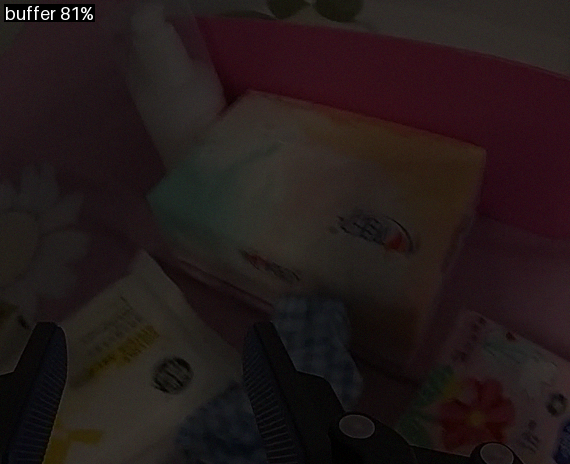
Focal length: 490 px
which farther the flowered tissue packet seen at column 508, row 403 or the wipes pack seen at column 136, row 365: The wipes pack.
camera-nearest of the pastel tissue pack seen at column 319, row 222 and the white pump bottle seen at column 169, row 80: The pastel tissue pack.
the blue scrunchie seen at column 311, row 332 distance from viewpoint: 16.5 centimeters.
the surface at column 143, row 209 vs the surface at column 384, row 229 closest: The surface at column 384, row 229.
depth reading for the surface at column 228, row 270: 21.3 centimeters.
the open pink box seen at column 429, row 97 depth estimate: 19.2 centimeters.
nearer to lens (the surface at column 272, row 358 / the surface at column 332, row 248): The surface at column 272, row 358.
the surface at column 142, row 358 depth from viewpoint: 19.1 centimeters.
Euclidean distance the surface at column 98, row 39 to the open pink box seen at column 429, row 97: 37.1 centimeters.
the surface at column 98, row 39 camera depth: 43.6 centimeters.
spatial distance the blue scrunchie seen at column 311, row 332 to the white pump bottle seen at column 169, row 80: 13.2 centimeters.
